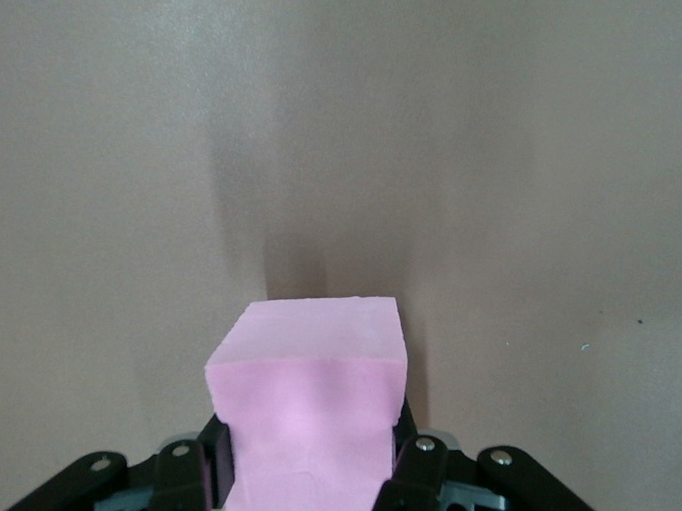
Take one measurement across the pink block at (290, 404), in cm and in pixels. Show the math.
Physical span ≈ 5.7 cm
Opposite edges: (213, 404), (401, 404)
Span in pixels = 401 - 213 = 188 px
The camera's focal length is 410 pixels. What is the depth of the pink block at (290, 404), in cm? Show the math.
Depth = focal length × physical span / span in pixels = 410 × 5.7 / 188 = 12.4 cm
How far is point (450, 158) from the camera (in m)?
0.189
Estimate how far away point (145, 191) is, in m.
0.187
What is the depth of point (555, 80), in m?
0.184
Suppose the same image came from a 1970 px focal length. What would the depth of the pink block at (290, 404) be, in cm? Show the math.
Depth = focal length × physical span / span in pixels = 1970 × 5.7 / 188 = 59.7 cm
